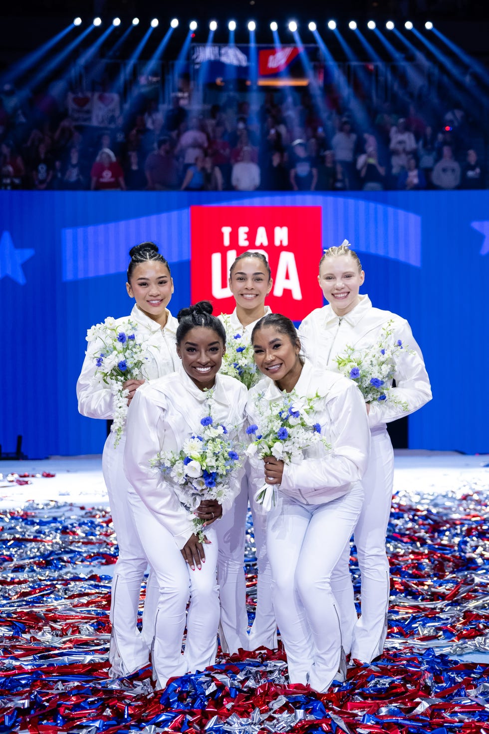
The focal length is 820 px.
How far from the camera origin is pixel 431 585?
4.90 metres

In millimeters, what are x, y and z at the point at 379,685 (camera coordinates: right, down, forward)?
(551, 1297, 3354)

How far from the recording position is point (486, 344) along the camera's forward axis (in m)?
10.7

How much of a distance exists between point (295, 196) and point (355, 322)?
6.65 meters

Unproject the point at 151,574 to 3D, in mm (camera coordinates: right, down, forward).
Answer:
(-399, 893, 3541)

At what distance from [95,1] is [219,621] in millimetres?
10875

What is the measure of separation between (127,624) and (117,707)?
459mm

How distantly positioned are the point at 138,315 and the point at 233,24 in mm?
9491

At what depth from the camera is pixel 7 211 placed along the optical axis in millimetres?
10141

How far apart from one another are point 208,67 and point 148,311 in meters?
8.81

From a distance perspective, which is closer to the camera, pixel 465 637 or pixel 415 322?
pixel 465 637

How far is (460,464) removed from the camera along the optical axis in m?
9.67

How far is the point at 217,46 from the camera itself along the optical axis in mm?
11875

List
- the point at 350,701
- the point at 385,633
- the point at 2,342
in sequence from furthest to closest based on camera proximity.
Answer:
the point at 2,342, the point at 385,633, the point at 350,701

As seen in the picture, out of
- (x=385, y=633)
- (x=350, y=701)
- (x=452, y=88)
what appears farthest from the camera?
(x=452, y=88)

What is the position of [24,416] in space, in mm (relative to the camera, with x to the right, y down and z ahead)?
(-2738, 612, 10242)

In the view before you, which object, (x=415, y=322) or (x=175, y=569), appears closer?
(x=175, y=569)

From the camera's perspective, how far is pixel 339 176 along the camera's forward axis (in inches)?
438

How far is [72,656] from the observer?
3.82 meters

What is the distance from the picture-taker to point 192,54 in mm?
11930

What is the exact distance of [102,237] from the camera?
10.2 metres

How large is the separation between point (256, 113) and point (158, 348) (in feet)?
28.0
